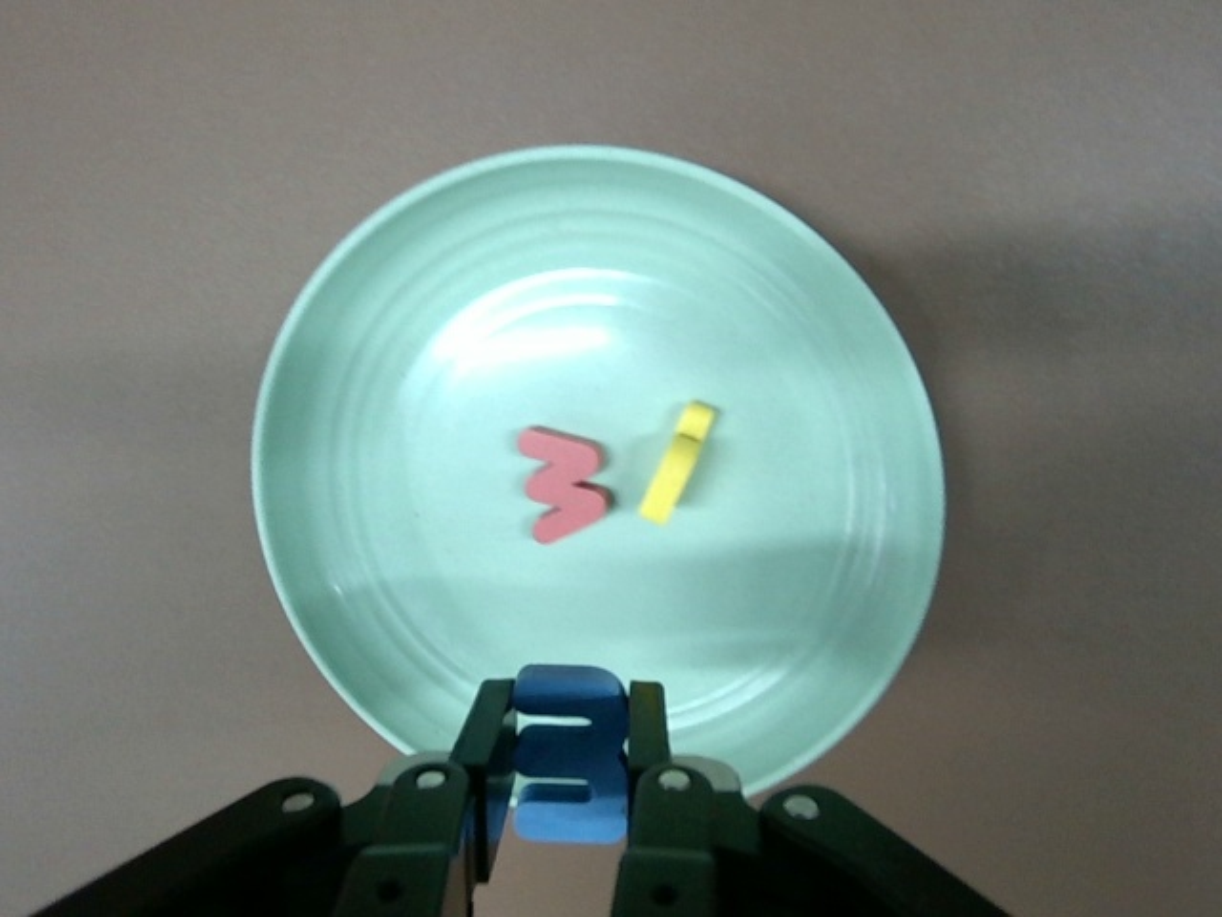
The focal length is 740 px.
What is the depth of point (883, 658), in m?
0.210
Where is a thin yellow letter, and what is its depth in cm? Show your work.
Position in the image: (678, 465)
Opposite edges: (651, 522), (704, 403)
Span in pixels = √((704 - 651)² + (522 - 403)²) = 130 px
Physical span ≈ 3.8 cm
Depth = focal length · physical span / span in pixels = 740 · 3.8 / 130 = 21.6 cm
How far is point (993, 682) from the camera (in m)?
0.231
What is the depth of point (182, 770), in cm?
28.9
